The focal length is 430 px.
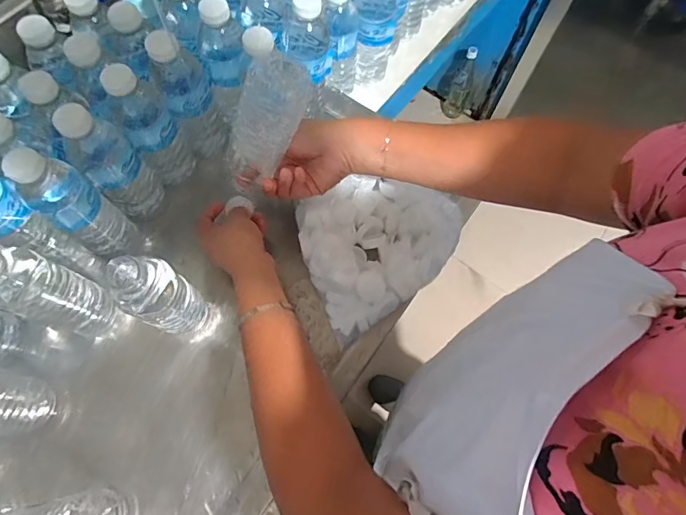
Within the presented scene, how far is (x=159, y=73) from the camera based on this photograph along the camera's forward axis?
1.532 ft

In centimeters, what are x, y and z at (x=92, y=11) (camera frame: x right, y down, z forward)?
(-26.7, -26.3, 45.5)

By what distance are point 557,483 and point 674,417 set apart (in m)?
0.056

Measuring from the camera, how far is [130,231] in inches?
21.51

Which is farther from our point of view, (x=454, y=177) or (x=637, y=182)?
(x=454, y=177)

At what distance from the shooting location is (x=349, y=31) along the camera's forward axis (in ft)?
1.885

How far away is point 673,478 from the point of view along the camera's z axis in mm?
159

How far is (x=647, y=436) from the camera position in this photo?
0.584ft

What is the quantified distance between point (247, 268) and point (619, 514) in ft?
1.100

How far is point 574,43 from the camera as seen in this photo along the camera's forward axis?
75.76 inches

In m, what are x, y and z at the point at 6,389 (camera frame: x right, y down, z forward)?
(-0.360, 0.142, 0.456)

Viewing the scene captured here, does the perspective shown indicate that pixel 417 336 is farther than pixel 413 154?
Yes

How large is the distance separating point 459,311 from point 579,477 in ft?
4.322

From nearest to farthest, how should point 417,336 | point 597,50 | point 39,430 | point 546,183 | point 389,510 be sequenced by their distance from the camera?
point 389,510, point 546,183, point 39,430, point 417,336, point 597,50

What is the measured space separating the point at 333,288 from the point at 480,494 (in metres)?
0.297

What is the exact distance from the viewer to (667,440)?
0.562 feet

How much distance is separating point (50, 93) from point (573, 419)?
0.515 meters

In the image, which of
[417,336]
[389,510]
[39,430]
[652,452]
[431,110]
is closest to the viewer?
[652,452]

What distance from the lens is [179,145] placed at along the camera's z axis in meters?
0.539

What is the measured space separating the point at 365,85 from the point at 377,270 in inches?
14.84

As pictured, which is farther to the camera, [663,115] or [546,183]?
[663,115]

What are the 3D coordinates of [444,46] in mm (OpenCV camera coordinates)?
(180, -374, 756)

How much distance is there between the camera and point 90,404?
535 mm
